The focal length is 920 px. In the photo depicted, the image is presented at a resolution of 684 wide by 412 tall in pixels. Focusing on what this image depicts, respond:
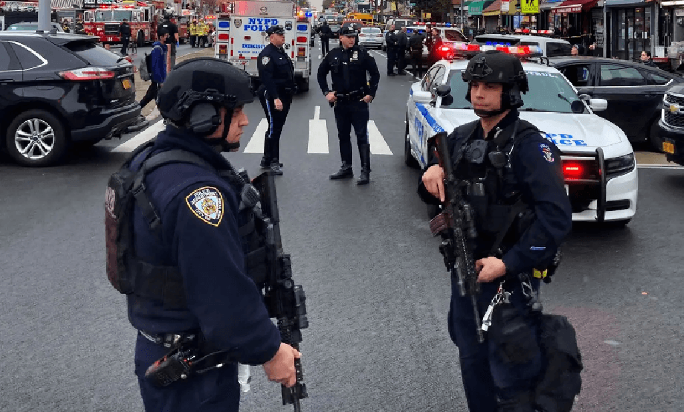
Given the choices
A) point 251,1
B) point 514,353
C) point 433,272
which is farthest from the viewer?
point 251,1

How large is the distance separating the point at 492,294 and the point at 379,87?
930 inches

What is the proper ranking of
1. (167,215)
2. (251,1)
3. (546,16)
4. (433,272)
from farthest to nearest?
(546,16) > (251,1) > (433,272) > (167,215)

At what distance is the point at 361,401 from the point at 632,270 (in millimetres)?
3518

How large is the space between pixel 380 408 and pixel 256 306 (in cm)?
221

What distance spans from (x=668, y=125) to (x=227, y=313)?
1007cm

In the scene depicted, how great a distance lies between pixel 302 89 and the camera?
85.5 ft

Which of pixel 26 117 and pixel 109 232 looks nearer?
pixel 109 232

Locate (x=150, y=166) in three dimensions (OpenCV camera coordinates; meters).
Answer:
(-0.58, -0.12, 2.77)

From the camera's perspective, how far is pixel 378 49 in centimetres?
6331

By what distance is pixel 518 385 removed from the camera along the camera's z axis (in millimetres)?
3691

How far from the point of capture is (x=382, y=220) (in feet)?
30.2

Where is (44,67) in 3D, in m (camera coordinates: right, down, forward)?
(-3.99, -1.86, 12.28)

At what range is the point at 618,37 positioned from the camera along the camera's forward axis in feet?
130

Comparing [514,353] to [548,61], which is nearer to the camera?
[514,353]

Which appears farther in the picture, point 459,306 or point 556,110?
point 556,110

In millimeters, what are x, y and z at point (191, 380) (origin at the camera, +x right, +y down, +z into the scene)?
(-488, 564, 2963)

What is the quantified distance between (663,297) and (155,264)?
16.1 ft

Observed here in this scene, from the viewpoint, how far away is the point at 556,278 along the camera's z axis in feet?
23.8

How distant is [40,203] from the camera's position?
10.1m

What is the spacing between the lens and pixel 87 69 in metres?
12.3

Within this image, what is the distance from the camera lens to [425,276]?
7.25 m

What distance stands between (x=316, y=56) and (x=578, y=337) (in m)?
44.3
